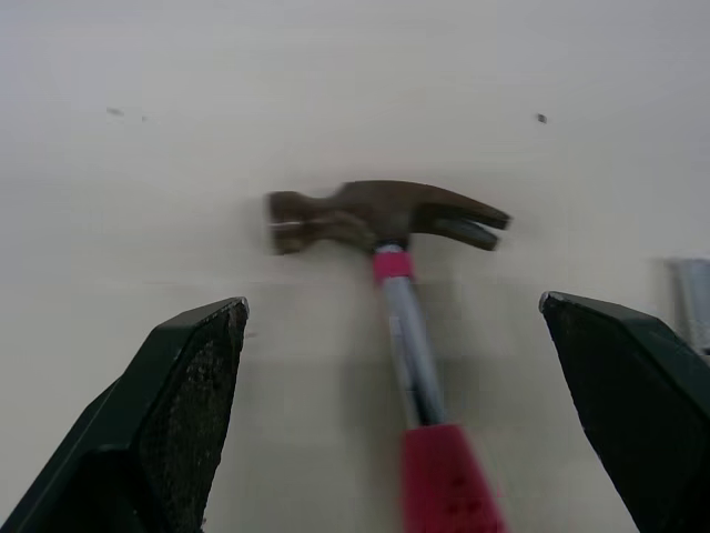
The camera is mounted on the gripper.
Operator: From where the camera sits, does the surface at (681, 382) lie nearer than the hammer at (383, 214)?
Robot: Yes
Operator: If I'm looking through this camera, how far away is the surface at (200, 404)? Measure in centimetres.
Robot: It's roughly 7.3 centimetres from the lens.
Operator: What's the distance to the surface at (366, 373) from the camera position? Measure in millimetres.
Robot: It's roughly 114 millimetres from the lens.
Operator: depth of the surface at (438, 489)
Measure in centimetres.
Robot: Around 9.0 centimetres.
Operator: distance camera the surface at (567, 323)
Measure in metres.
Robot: Approximately 0.091 metres.
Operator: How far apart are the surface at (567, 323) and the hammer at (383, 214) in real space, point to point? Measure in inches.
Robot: Approximately 2.4 inches.
